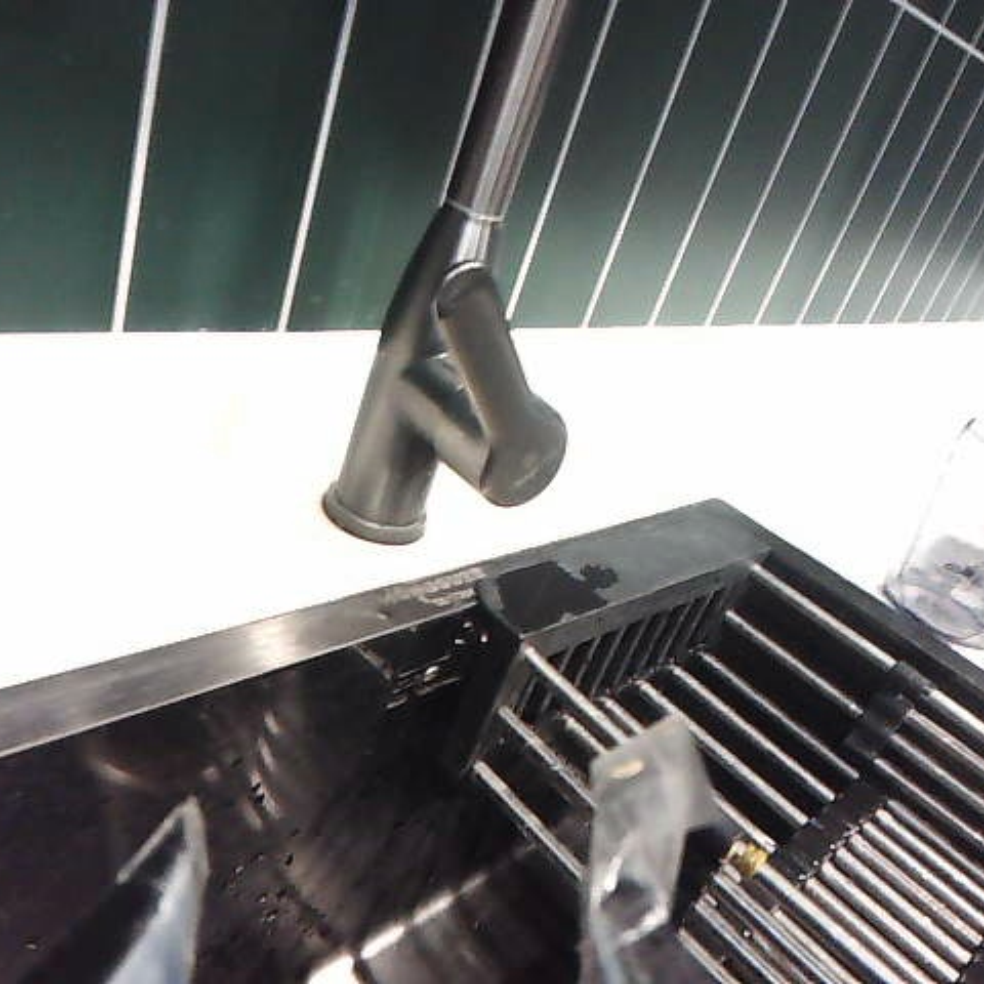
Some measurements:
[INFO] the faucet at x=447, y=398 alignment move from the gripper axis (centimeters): left: 0.4, then down: 5.8
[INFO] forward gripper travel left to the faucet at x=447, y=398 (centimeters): 25.8
